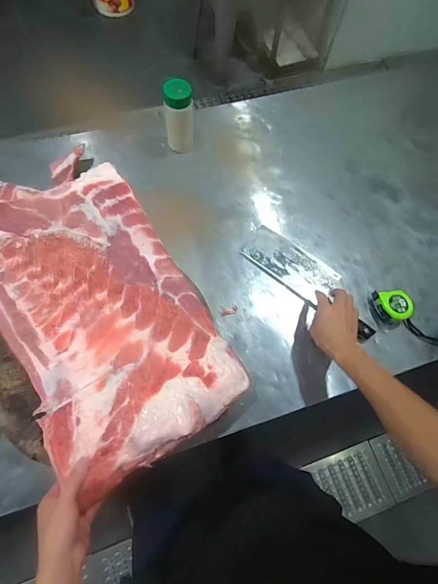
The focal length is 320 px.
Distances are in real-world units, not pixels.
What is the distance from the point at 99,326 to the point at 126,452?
203mm

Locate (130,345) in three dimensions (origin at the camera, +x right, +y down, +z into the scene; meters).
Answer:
(-0.148, 0.089, 0.538)

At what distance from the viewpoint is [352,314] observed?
0.61 metres

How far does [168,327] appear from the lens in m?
0.56

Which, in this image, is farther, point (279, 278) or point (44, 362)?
point (279, 278)

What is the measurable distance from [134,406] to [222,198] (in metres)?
0.52

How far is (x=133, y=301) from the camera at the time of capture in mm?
560

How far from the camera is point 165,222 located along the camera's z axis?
0.77 m

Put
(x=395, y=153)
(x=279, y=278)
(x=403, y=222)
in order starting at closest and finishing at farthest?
1. (x=279, y=278)
2. (x=403, y=222)
3. (x=395, y=153)

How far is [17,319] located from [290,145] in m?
0.76

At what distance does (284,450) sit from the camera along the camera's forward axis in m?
1.19

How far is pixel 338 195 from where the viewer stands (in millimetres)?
799

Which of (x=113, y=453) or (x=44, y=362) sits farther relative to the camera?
(x=44, y=362)

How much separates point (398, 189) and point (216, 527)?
848mm

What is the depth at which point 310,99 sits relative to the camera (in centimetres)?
90.1

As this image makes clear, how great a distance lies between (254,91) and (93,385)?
6.901 feet

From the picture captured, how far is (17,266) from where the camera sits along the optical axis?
0.58 metres

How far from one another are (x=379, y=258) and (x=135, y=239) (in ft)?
1.81

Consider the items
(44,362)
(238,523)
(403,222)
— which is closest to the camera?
(238,523)

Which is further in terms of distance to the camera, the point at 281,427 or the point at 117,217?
the point at 281,427

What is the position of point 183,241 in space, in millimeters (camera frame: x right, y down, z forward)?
(-83, -118, 756)

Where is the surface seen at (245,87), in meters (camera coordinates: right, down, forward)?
(0.161, -1.266, 1.992)

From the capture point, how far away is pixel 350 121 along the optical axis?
2.848ft
